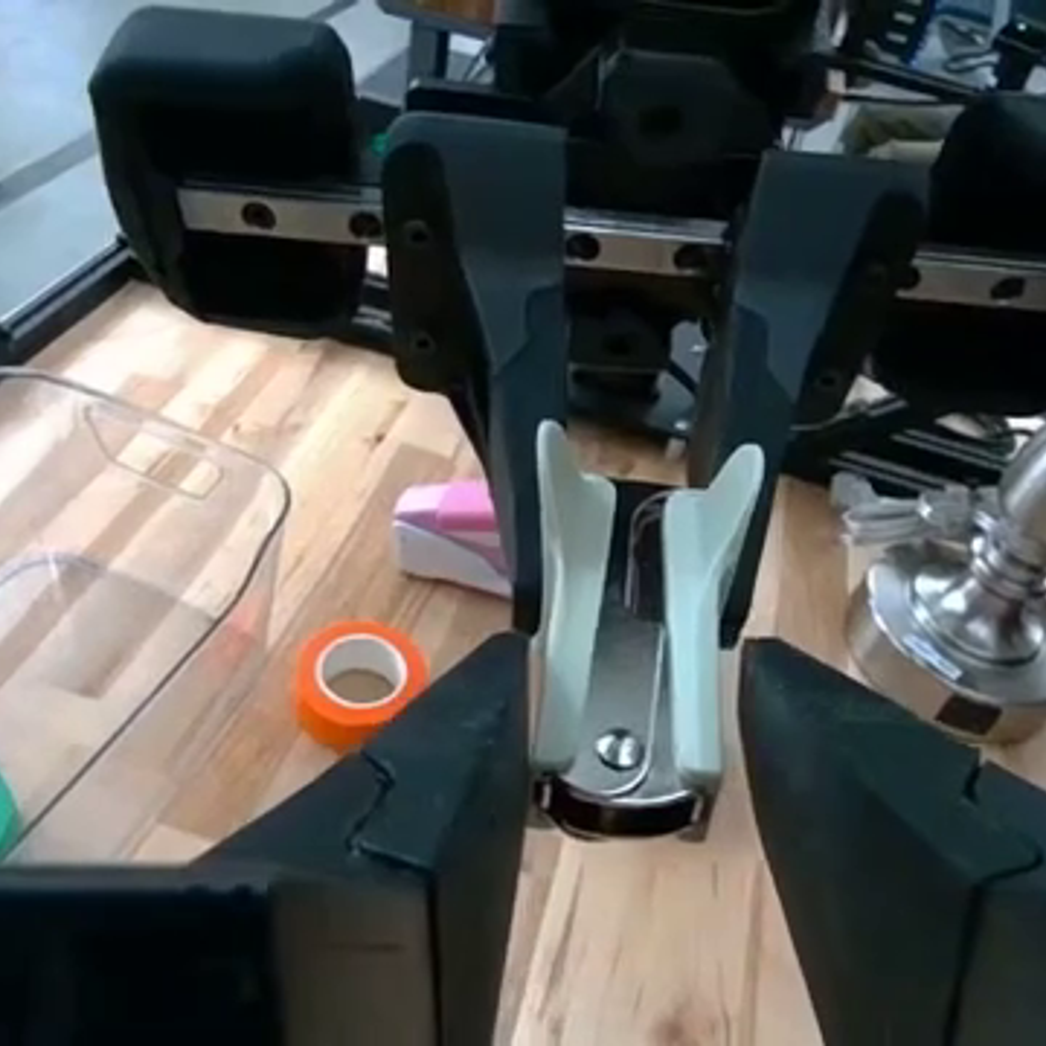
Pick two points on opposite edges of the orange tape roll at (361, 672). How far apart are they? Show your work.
Actual size ≈ 6.4 cm
Edges: (303, 727), (400, 631)
Size in pixels = √((400 - 303)² + (727 - 631)²) = 136 px
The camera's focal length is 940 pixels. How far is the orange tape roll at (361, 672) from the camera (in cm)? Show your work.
Distance from the camera = focal length × actual size / size in pixels = 940 × 6.4 / 136 = 44.2 cm
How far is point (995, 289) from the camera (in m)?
0.18
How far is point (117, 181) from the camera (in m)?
0.17
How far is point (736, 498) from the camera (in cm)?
12.5
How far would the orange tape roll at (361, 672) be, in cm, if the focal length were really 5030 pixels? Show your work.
Distance from the camera = focal length × actual size / size in pixels = 5030 × 6.4 / 136 = 236.7 cm
